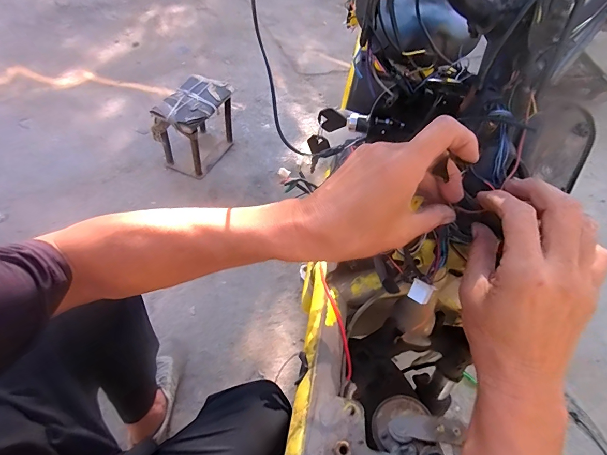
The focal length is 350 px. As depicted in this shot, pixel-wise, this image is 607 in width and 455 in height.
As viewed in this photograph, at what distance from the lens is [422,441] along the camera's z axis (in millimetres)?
338

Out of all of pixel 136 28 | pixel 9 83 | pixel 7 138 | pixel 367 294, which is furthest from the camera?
pixel 136 28

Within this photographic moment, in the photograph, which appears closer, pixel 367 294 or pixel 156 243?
pixel 156 243

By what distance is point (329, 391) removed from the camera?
0.35 metres

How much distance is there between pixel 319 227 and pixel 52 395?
1.629 ft

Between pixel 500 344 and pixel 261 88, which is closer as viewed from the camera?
pixel 500 344

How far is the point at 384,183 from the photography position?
248 millimetres

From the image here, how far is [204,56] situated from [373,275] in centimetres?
177.6

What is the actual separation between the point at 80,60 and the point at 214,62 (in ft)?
2.00

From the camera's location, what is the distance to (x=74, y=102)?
4.817 feet

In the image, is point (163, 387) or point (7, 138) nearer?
point (163, 387)

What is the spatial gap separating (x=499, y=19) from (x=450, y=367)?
1.390 ft

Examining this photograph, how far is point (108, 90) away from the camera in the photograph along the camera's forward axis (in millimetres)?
1552

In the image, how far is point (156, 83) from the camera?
1670 millimetres

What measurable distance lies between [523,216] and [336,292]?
0.769ft

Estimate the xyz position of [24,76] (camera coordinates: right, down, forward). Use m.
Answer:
(-1.203, -0.653, 1.502)

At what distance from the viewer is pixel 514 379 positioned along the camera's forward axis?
0.24 meters

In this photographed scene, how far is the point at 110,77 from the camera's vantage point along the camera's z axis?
1.61 m

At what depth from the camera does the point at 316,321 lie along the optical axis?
0.40 m

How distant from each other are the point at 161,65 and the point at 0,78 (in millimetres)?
653

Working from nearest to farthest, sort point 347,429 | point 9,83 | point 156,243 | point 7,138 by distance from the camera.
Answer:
point 156,243 < point 347,429 < point 7,138 < point 9,83

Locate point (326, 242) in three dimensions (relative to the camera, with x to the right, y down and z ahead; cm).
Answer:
(1.8, 1.2, 26.8)

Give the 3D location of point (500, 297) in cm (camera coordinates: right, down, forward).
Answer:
(13.9, 4.9, 24.5)
